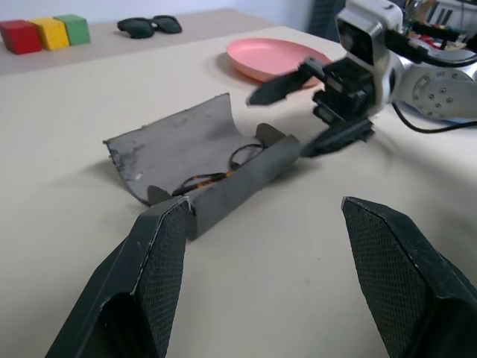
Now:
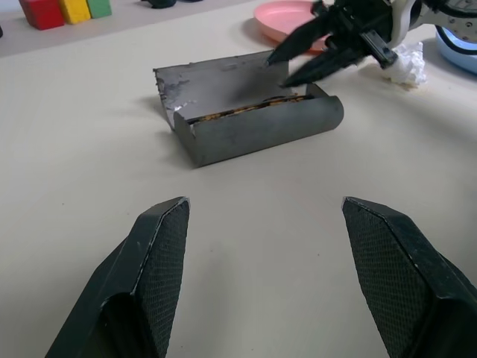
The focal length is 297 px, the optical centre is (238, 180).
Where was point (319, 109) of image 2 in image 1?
[278, 144]
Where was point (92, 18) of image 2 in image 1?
[70, 45]
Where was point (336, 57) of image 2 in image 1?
moved
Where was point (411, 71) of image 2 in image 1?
hidden
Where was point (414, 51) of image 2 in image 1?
hidden
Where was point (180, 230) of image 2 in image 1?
on the gripper
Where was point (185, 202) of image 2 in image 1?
on the gripper
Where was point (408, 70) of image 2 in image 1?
hidden
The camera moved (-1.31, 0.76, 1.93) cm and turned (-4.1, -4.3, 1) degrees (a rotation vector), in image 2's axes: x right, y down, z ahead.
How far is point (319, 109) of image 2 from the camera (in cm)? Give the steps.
Match in image 1: (278, 144)
Lens distortion: small
With the camera's turn undone = (278, 144) rotated by (4.1, 4.3, -1) degrees = (301, 121)
Disparity in x = 301 − 319 = -18 px
Pixels from centre = 301 − 238 = 63 px
Depth = (focal length × move right − pixels from centre × move ahead) / disparity = (297 × (-1.31) − 63 × 1.93) / (-18) = (-389.07 − 121.59) / (-18) = -510.66 / (-18) = 28.4 cm
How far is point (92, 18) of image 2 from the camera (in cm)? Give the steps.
Match in image 1: (70, 45)
Lens distortion: small
With the camera's turn undone = (70, 45) rotated by (4.1, 4.3, -1) degrees = (91, 27)
Disparity in y = 27 − 18 = 9 px, too small to triangulate
Depth ≈ 52.9 cm
